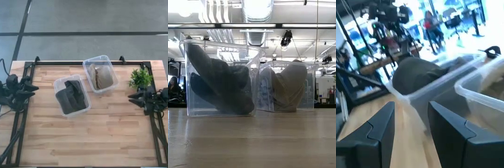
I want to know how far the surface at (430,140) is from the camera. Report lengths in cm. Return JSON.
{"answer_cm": 40.4}
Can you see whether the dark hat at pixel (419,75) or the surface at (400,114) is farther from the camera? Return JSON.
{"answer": "surface at (400,114)"}
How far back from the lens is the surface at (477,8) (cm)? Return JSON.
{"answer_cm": 415.8}
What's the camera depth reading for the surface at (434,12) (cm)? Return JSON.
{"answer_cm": 411.0}
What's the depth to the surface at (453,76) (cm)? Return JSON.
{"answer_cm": 38.3}
